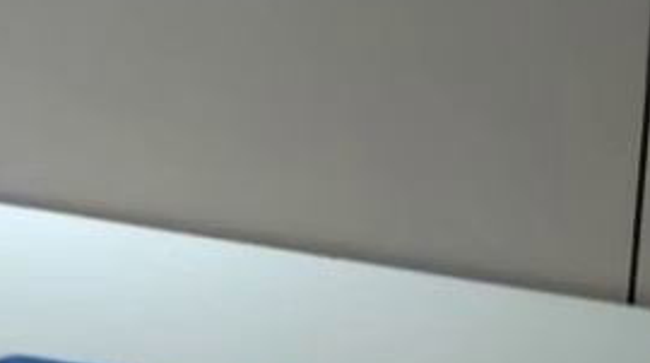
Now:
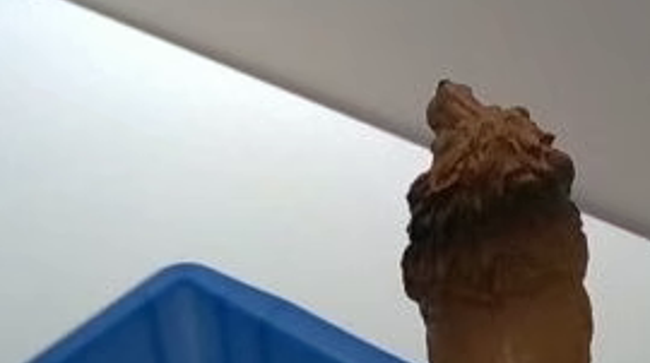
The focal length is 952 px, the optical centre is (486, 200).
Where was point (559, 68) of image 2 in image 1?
[344, 139]
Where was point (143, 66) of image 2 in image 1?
out of view
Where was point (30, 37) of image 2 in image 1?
out of view
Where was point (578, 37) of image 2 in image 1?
[355, 107]
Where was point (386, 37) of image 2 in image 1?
[179, 144]
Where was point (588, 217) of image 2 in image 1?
[398, 271]
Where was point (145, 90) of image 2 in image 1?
out of view
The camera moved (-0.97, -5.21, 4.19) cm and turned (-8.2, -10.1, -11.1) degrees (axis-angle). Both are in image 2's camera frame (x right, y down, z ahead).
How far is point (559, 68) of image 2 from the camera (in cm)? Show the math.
Match in image 1: (344, 139)
Lens distortion: small
Corrected for the turn = (344, 139) rotated by (8.2, 10.1, 11.1) degrees = (539, -9)
Shift in y = -9 - 68 = -77 px
Pixels from centre = -9 - 200 = -209 px
Depth = (focal length * move down - pixels from centre * move ahead) / shift = (952 * (-5.21) - (-209) * 4.19) / (-77) = (-4959.92 - (-875.71)) / (-77) = -4084.21 / (-77) = 53.0 cm
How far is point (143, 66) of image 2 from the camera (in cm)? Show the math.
Match in image 1: out of view, so can't triangulate
Depth by eye: about 65.0 cm
